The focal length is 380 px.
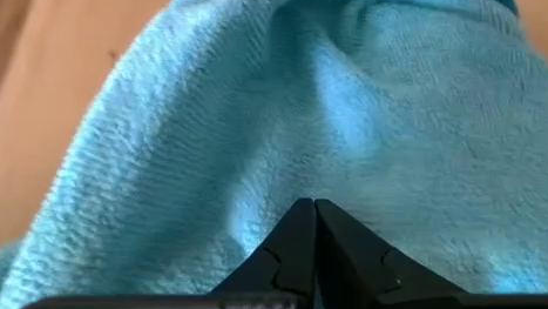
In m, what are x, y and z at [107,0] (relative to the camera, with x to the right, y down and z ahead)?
(-0.060, -0.055, 0.136)

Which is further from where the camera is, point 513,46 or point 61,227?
point 513,46

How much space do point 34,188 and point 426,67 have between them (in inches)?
5.39

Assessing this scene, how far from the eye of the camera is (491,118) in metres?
0.137

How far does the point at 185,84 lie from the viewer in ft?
0.368

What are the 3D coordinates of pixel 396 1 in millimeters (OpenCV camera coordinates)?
(48, -60, 147)

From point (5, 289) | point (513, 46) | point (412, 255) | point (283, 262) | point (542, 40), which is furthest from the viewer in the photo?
point (542, 40)

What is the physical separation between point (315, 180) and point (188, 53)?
5.5cm

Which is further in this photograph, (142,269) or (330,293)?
(142,269)

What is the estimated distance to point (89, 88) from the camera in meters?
0.127

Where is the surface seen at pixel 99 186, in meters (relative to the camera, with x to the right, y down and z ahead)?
(-0.047, 0.008, 0.103)

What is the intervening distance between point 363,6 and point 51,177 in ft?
0.410

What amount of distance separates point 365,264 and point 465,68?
0.104 m

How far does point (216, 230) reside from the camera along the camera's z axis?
116 mm

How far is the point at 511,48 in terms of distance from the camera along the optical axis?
0.142 m

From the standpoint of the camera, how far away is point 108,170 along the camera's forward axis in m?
0.104

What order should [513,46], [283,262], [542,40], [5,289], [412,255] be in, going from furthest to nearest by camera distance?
[542,40] → [513,46] → [412,255] → [5,289] → [283,262]

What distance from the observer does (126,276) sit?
10.6 centimetres

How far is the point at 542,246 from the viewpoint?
0.415ft

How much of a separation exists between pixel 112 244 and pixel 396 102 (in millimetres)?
100

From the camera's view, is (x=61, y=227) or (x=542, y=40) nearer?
(x=61, y=227)

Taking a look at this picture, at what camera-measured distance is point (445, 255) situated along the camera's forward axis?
12.1cm

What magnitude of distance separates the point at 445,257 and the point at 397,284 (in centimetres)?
7.1
